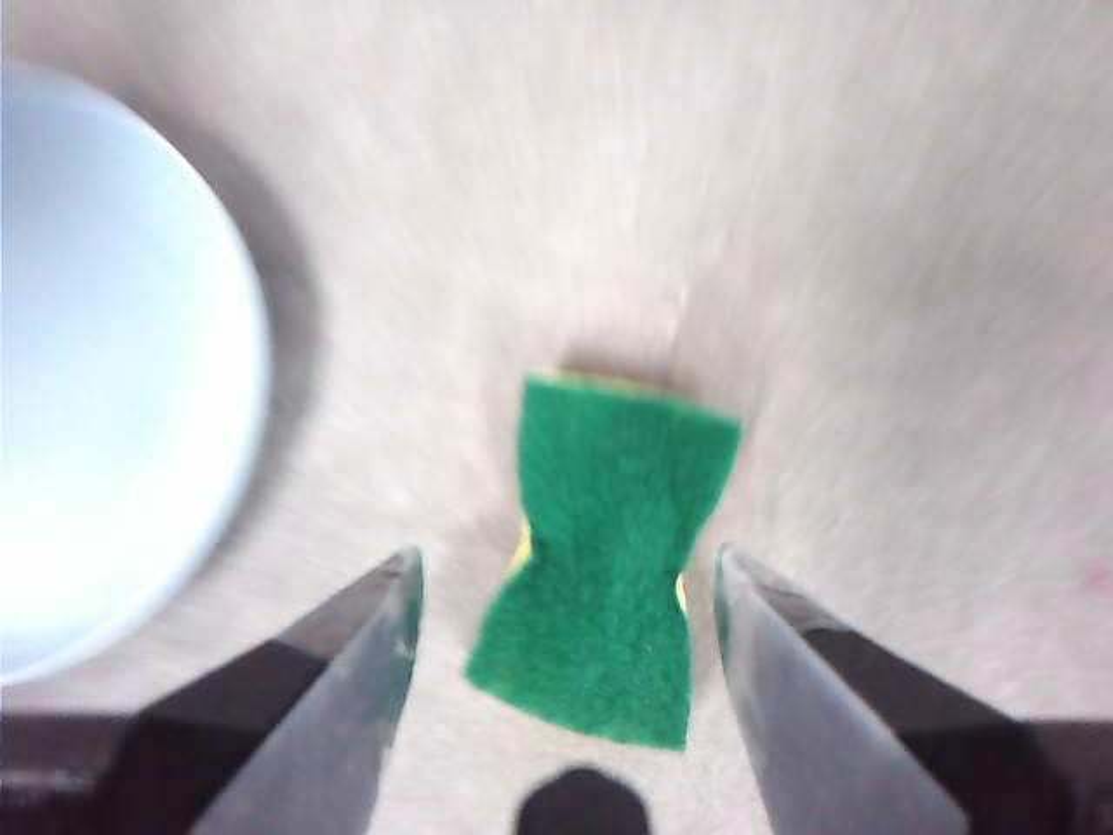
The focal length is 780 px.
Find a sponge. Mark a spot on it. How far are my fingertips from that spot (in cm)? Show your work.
Where the fingertips would meet: pixel (576, 603), depth ≈ 12.3 cm
Sponge: pixel (623, 465), depth ≈ 22.9 cm
Ahead = object depth - fingertip depth = 22.9 - 12.3 = 10.6 cm
Right of the fingertips ≈ 1.5 cm
Down from the fingertips ≈ -1.5 cm
Total distance = √(ahead² + right² + down²) = √(10.6² + 1.5² + (-1.5)²) = 10.8 cm
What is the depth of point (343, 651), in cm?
9.3
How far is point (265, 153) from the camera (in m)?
0.290
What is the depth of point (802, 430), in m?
0.263
